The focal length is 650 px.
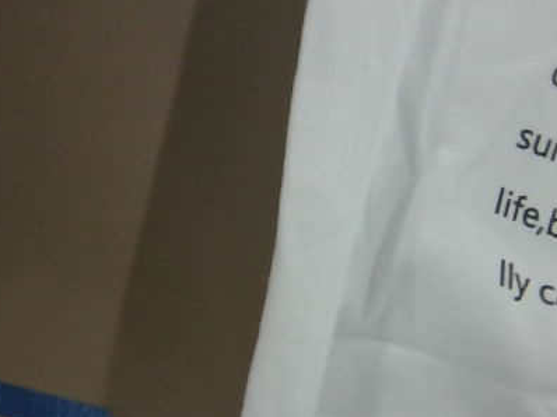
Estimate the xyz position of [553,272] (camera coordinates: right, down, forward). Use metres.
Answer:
(0.082, 0.019, 0.205)

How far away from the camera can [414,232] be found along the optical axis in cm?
19.1

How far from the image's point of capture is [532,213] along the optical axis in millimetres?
204

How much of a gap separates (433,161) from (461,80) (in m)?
0.025

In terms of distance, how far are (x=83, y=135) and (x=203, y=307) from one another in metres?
0.060

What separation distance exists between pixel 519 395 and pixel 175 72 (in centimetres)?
14.0

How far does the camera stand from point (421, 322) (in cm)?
19.4

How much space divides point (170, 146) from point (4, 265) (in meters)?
0.057

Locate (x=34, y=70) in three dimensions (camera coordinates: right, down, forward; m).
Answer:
(-0.068, -0.038, 0.175)

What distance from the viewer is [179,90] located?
0.185 metres

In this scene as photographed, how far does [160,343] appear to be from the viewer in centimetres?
18.4

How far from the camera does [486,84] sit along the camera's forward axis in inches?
7.84

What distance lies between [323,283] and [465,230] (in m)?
0.052

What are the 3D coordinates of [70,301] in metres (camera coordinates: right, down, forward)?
(-0.058, 0.026, 0.178)

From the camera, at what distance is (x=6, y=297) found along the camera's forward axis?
0.174 m

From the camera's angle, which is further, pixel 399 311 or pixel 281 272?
pixel 399 311

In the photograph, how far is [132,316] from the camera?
182 millimetres

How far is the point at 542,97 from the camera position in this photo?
0.671 ft

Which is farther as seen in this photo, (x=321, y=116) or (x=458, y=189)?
(x=458, y=189)

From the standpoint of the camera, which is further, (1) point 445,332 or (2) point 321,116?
(1) point 445,332
